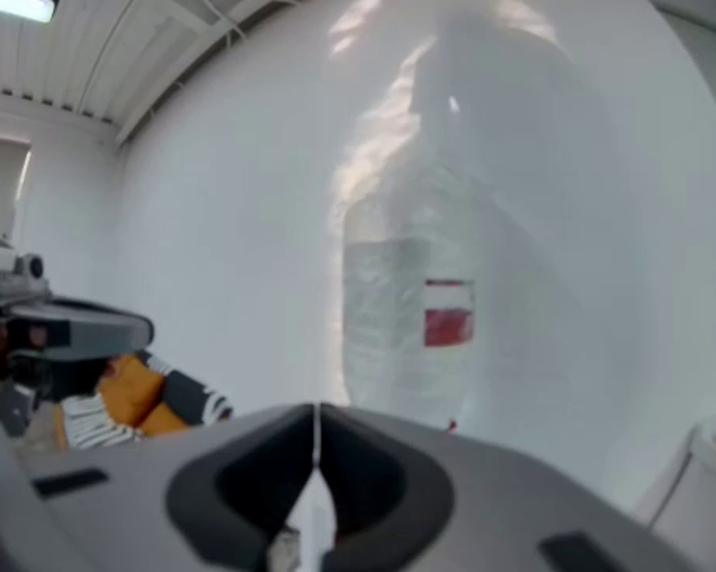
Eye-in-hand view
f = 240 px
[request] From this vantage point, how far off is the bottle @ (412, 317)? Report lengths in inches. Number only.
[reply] 13.5
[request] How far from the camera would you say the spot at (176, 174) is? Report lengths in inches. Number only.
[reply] 42.5
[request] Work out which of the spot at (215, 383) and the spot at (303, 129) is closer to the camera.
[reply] spot at (303, 129)
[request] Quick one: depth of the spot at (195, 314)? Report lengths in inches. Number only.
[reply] 37.6
